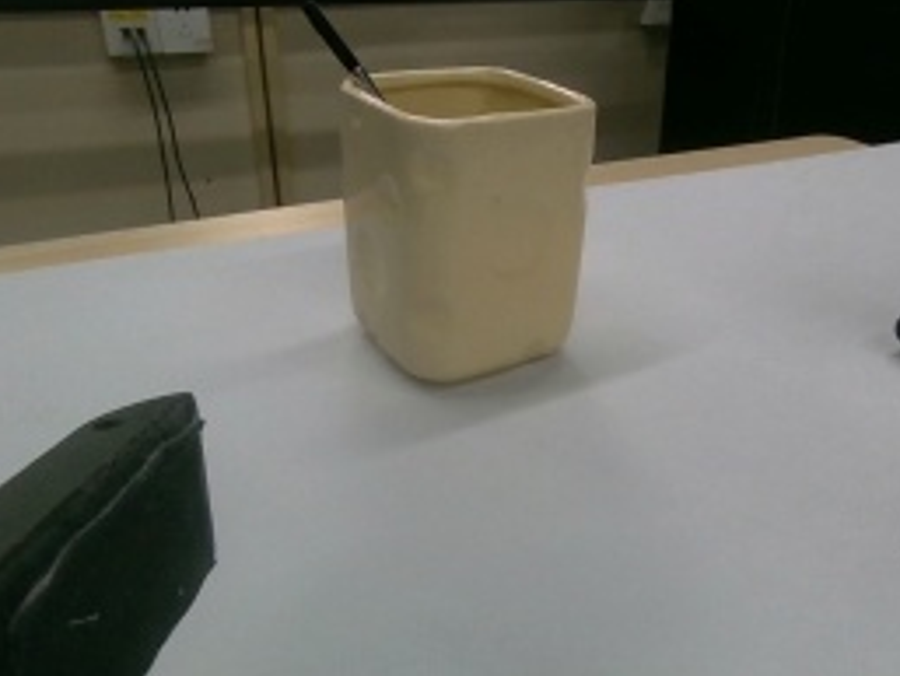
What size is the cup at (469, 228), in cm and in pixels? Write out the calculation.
True size ≈ 13.5 cm
Edge pixels: (469, 68), (469, 376)
Apparent size = 376 - 68 = 308 px
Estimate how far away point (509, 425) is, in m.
0.293
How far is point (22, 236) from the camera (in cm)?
129.2
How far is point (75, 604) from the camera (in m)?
0.063
